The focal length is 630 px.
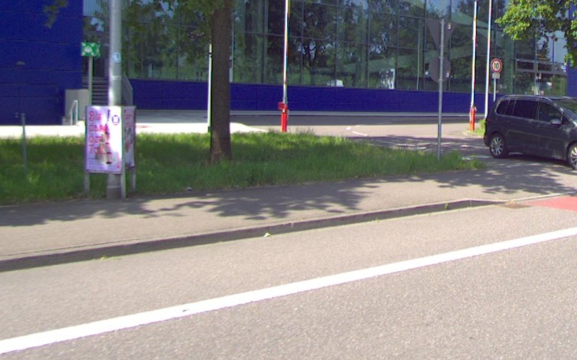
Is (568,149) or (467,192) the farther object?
(568,149)

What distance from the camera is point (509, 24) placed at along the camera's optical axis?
28.7m

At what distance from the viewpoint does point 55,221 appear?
7.81m

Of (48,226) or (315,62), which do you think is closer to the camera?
(48,226)

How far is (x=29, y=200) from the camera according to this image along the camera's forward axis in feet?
29.3

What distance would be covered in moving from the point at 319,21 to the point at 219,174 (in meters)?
55.1

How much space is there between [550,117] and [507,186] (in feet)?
16.0

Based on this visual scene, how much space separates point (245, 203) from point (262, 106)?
30.0 meters

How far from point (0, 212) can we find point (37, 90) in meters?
18.8

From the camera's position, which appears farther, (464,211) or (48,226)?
(464,211)

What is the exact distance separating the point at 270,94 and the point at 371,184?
93.6 feet

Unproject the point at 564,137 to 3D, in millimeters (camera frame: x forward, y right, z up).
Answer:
(13983, 6429, 926)

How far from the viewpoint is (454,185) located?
10979 mm

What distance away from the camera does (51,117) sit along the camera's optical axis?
26084 mm

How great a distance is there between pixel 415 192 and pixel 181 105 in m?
27.4

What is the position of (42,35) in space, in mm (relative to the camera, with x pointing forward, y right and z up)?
(25516, -9255, 5399)

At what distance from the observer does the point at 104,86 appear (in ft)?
104

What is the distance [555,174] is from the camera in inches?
501

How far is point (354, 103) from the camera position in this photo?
1659 inches

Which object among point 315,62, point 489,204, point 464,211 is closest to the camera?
point 464,211

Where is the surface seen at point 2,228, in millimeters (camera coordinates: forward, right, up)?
(7478, -3033, -467)

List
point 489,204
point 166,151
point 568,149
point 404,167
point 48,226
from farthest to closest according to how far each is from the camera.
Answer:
point 166,151 > point 568,149 > point 404,167 > point 489,204 > point 48,226

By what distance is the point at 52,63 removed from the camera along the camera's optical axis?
25.8 metres
